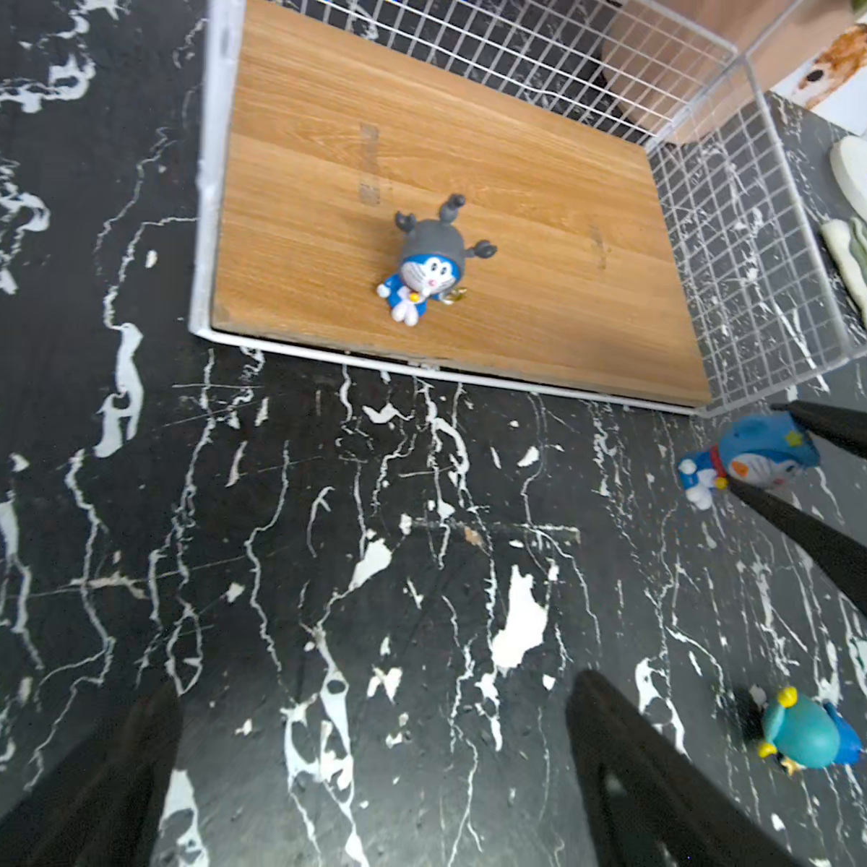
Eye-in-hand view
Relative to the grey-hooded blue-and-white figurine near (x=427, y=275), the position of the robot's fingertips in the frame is lower.
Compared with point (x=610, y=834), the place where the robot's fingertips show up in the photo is higher.
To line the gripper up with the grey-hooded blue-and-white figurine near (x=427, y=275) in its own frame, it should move 2.1 centimeters to the right and 4.9 centimeters up.
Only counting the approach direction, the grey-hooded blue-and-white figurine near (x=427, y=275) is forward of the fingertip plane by 14.0 centimeters.
